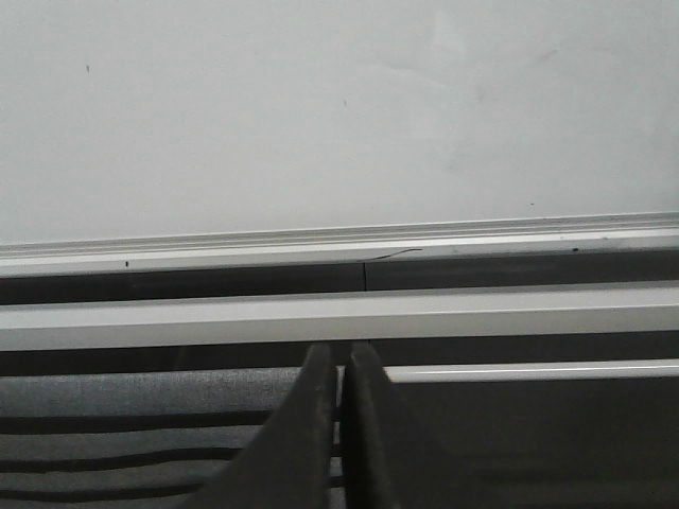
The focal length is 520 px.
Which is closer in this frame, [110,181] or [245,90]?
[245,90]

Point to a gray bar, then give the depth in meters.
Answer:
(340, 316), 0.284 meters

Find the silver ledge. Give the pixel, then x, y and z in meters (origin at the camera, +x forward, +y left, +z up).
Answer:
[340, 242], at (0.259, 0.000, -0.004)

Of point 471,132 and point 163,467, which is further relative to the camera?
point 163,467

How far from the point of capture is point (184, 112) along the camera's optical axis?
222mm

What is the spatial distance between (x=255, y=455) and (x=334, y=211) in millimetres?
182

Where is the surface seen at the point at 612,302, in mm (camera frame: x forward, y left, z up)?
(273, -141, -36)

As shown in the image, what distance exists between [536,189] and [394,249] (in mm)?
71

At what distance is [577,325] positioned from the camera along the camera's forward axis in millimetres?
280

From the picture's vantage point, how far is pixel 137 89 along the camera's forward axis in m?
0.217

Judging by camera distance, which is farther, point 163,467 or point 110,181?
point 163,467

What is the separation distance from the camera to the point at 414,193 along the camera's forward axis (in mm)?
241

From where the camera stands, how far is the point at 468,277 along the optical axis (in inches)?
10.87

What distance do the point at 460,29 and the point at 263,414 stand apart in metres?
0.253

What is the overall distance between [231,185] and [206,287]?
70mm

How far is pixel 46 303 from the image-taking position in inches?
11.71

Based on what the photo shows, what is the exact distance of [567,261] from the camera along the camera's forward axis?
0.868 feet

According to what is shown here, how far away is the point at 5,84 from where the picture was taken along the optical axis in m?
0.217

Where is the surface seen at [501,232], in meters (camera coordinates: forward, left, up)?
(0.252, -0.078, 0.000)
